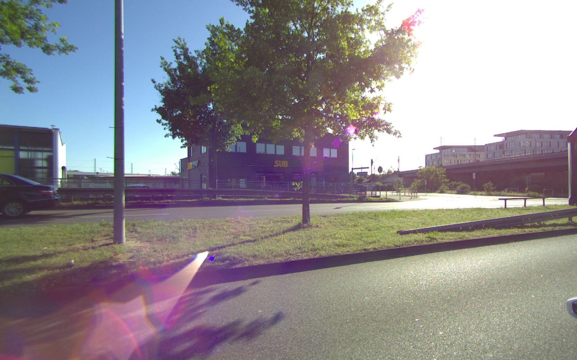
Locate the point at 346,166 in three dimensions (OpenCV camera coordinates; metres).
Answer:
(7.31, -1.60, 37.56)

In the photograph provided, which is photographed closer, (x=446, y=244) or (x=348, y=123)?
(x=446, y=244)

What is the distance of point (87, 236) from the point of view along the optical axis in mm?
6448

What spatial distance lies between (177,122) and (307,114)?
9.50 metres

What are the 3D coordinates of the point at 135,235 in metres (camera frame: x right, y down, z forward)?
(-3.50, 1.21, 6.86)

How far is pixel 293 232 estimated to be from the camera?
7.51 m

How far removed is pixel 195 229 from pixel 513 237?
8.66 m

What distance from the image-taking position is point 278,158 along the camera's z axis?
32302 millimetres

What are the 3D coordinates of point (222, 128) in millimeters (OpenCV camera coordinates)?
(-4224, -3183, 19033)

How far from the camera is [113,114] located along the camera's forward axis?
6.09m

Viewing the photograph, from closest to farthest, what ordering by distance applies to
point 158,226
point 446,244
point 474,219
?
point 446,244
point 158,226
point 474,219

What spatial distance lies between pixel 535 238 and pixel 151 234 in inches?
396

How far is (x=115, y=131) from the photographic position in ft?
19.9

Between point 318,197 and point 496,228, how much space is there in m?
12.0

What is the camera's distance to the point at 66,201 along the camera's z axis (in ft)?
35.7

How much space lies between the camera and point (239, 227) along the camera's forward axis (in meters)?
8.35

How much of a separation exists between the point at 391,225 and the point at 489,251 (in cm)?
293

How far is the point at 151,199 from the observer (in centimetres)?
1528

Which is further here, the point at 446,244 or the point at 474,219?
the point at 474,219

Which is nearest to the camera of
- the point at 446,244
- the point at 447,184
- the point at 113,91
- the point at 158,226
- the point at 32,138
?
the point at 113,91

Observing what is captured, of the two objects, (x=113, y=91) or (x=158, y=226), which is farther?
(x=158, y=226)

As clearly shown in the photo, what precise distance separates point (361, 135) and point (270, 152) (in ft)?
73.1

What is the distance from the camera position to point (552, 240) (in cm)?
796
